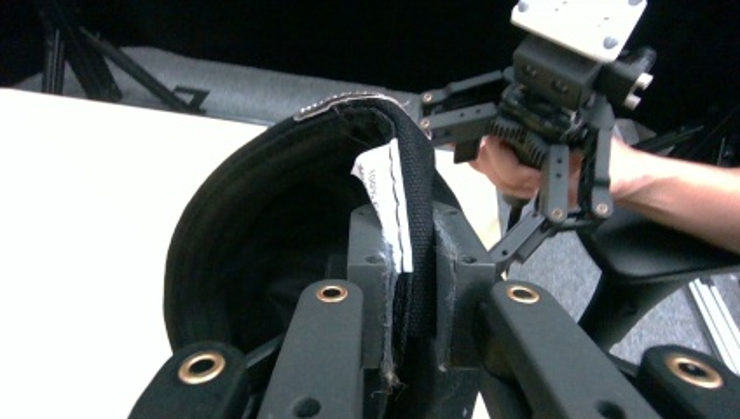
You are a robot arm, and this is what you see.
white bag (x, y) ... Not in this picture
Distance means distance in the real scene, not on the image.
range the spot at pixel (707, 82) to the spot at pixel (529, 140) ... 149 centimetres
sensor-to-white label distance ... 10 centimetres
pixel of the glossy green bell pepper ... Not visible
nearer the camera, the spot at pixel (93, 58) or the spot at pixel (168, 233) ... The spot at pixel (168, 233)
